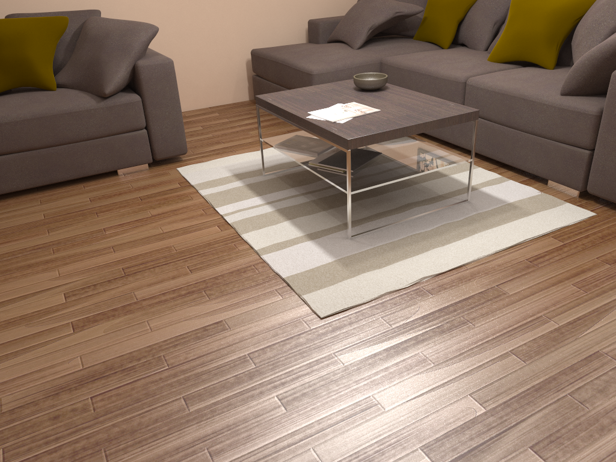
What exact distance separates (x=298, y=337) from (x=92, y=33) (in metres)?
2.83

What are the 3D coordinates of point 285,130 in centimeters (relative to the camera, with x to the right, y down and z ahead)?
(-20, -87, 462)

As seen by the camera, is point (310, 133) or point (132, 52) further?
point (132, 52)

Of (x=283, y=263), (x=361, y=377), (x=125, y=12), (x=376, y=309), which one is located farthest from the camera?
(x=125, y=12)

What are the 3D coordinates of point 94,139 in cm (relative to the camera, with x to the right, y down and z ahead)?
(-146, -62, 364)

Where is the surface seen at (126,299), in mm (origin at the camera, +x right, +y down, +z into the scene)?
(-835, 313, 2448)

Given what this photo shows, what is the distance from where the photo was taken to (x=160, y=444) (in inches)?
67.3

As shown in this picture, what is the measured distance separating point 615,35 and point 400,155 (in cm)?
131

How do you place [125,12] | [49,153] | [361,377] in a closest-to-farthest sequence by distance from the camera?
[361,377], [49,153], [125,12]

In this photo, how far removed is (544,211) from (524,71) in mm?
1194

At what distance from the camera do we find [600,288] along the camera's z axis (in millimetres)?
2356

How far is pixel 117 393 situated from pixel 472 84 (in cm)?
295

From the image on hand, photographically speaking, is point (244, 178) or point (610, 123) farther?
point (244, 178)

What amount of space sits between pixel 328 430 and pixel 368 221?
4.88ft

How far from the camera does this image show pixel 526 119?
3309mm

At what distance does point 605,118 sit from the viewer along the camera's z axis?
287 cm

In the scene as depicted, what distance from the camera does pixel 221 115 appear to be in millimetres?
5139

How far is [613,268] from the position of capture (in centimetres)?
249

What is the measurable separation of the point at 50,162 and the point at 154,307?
5.77 ft

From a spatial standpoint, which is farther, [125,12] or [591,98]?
[125,12]

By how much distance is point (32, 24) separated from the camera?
147 inches

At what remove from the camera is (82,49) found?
3.75m

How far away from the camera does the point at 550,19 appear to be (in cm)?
367
